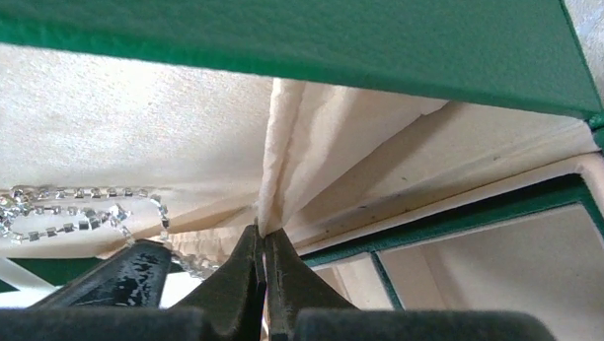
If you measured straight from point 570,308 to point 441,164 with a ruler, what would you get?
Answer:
5.0 cm.
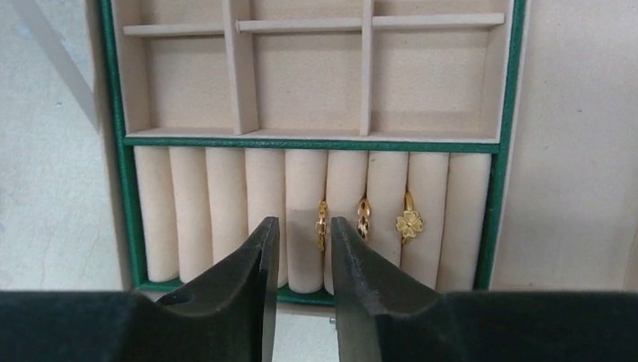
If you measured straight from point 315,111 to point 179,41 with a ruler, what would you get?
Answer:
6.3 cm.
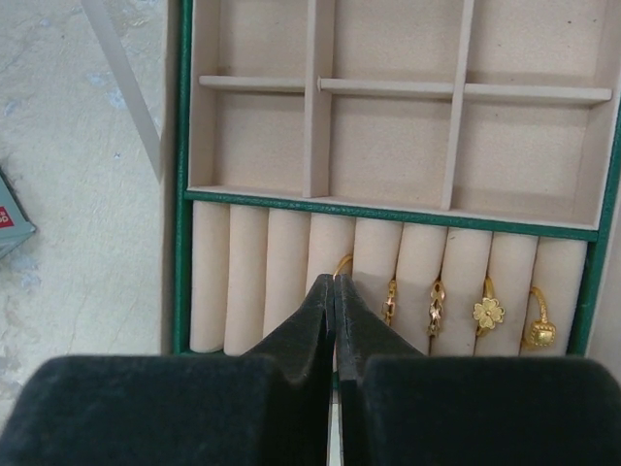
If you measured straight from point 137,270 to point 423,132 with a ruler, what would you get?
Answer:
17.6 cm.
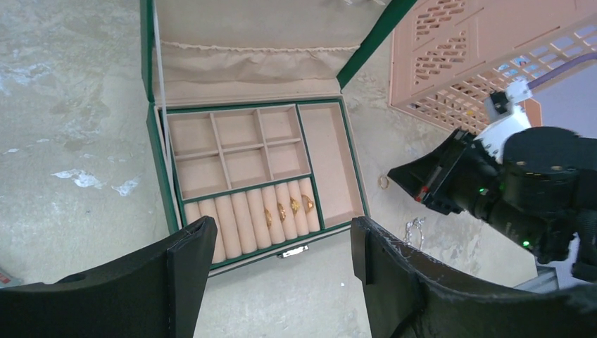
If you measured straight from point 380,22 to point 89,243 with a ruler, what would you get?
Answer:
36.3 cm.
